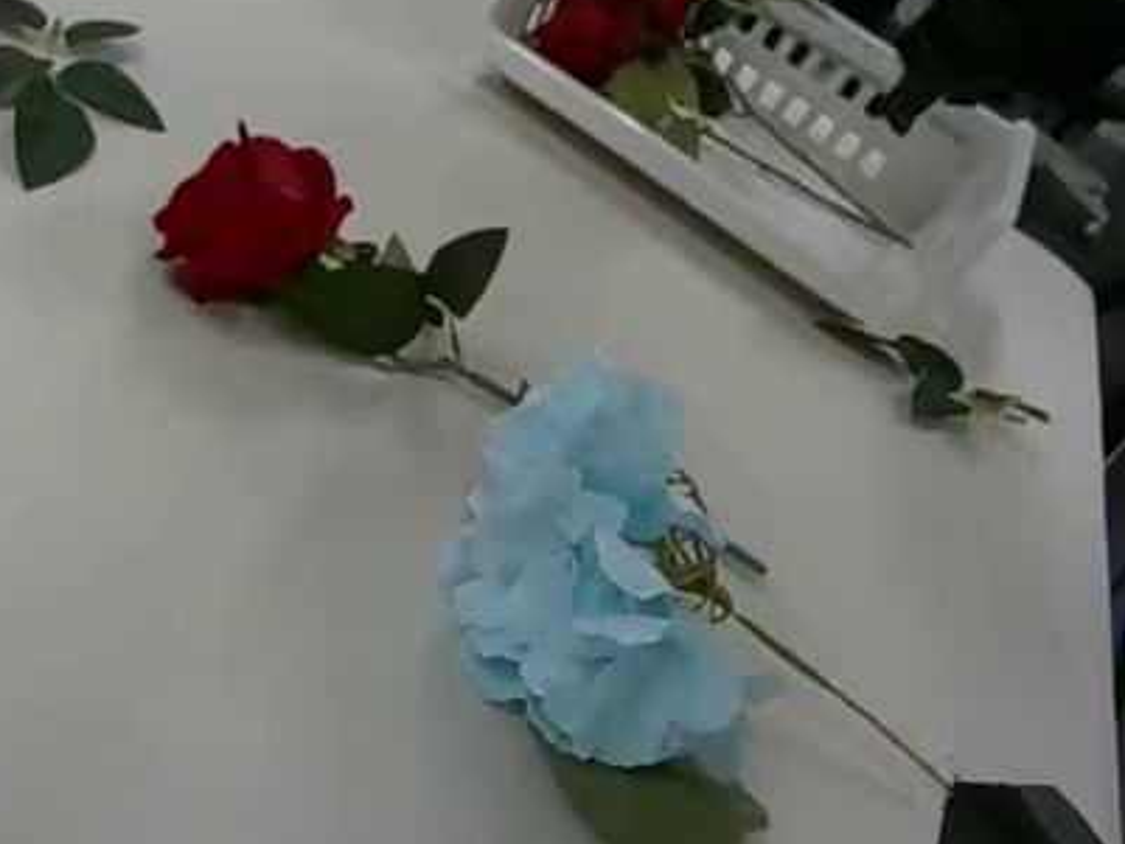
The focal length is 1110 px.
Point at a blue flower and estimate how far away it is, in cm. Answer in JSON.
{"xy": [545, 587], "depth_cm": 38.0}
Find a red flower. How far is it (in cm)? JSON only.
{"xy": [256, 211], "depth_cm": 44.3}
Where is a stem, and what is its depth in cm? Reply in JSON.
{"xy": [739, 618], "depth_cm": 43.4}
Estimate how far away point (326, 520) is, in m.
0.411
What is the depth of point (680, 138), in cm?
78.4
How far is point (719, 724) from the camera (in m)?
0.334
